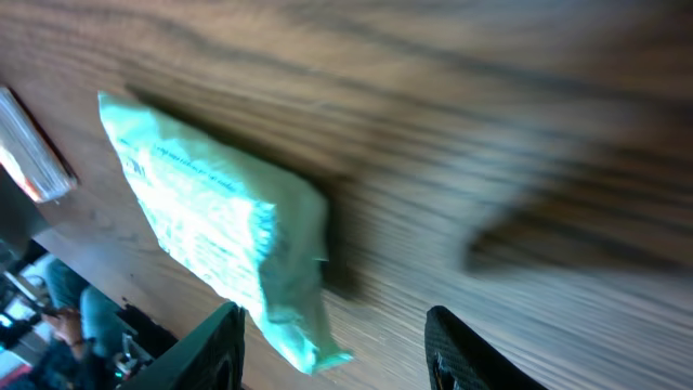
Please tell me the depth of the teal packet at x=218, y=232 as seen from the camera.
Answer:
11.3 centimeters
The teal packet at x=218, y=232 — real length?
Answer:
11.5 centimeters
